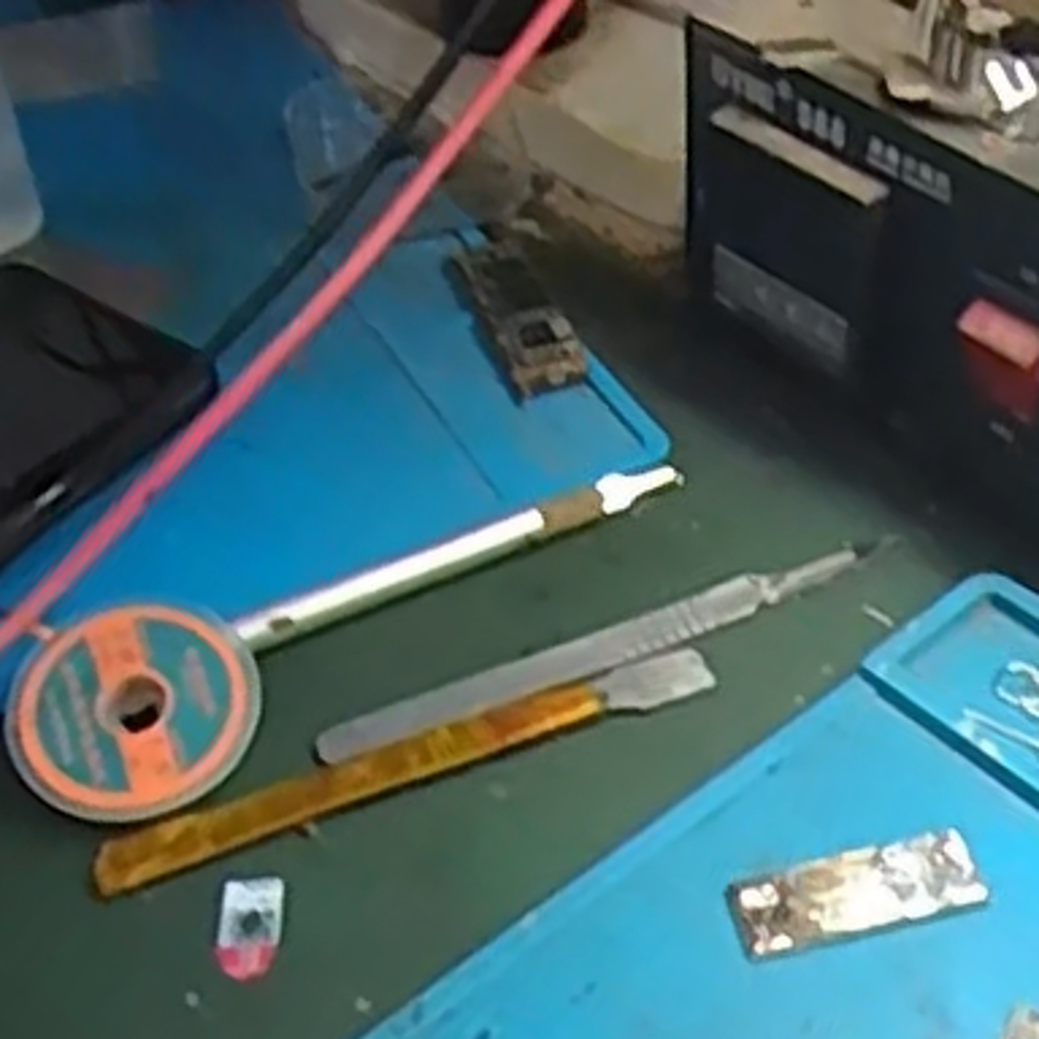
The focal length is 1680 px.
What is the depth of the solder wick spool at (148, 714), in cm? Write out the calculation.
Edges: (3, 714), (261, 714)
Physical size across the line of sight: about 4.8 cm
Apparent size = 261 - 3 = 258 px
Distance from the camera = focal length * physical size / apparent size = 1680 * 4.8 / 258 = 31.3 cm
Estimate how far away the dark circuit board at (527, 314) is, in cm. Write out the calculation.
Edges: (477, 247), (559, 390)
Physical size across the line of sight: about 4.1 cm
Apparent size = sqrt((559 - 477)^2 + (390 - 247)^2) = 165 px
Distance from the camera = focal length * physical size / apparent size = 1680 * 4.1 / 165 = 41.7 cm
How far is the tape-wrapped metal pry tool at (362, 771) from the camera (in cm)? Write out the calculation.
Edges: (90, 878), (705, 661)
Physical size across the line of sight: about 12.2 cm
Apparent size = sqrt((705 - 90)^2 + (878 - 661)^2) = 652 px
Distance from the camera = focal length * physical size / apparent size = 1680 * 12.2 / 652 = 31.4 cm
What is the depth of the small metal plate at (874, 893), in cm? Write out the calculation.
Edges: (734, 922), (976, 863)
Physical size across the line of sight: about 4.3 cm
Apparent size = sqrt((976 - 734)^2 + (922 - 863)^2) = 249 px
Distance from the camera = focal length * physical size / apparent size = 1680 * 4.3 / 249 = 29.0 cm
